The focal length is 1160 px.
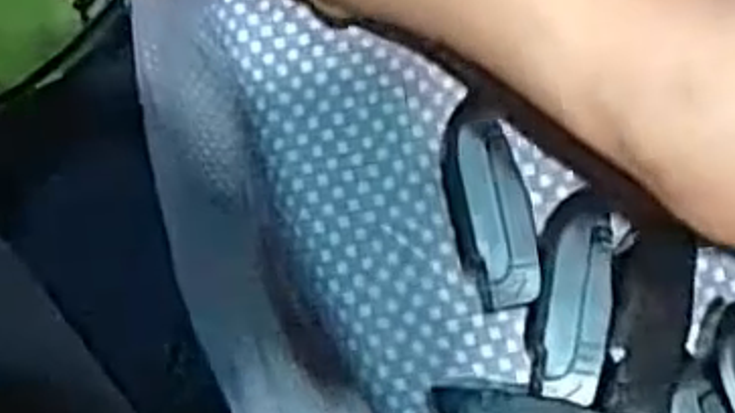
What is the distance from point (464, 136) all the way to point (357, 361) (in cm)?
6.4

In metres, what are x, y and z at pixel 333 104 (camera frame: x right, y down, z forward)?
(-0.009, -0.028, 0.313)

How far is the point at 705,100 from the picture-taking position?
0.221 m

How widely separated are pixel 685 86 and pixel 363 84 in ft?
0.365

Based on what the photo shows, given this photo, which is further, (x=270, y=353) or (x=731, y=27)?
(x=270, y=353)

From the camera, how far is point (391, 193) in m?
0.308

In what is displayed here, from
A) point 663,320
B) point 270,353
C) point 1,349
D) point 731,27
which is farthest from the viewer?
point 270,353

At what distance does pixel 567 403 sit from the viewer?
0.283 m

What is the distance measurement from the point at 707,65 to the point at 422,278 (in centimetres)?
10.6

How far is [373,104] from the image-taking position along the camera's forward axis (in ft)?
1.028

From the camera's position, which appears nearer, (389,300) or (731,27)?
(731,27)

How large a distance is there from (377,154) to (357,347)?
5.1 centimetres

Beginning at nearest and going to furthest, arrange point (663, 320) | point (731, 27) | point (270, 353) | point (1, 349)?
point (731, 27) < point (663, 320) < point (1, 349) < point (270, 353)

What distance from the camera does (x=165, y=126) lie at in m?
0.446

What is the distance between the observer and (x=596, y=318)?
289 mm

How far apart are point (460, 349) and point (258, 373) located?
26.2 cm

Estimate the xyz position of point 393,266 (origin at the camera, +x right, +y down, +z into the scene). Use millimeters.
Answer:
(7, 15, 305)

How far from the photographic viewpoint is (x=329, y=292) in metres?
0.306

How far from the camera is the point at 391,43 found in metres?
0.316

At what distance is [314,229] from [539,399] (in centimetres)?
7.2

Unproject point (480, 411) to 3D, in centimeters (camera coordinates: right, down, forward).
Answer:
(2.7, 4.9, 28.3)

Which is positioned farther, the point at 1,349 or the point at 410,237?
the point at 1,349

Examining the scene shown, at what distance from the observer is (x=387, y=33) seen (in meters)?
0.317
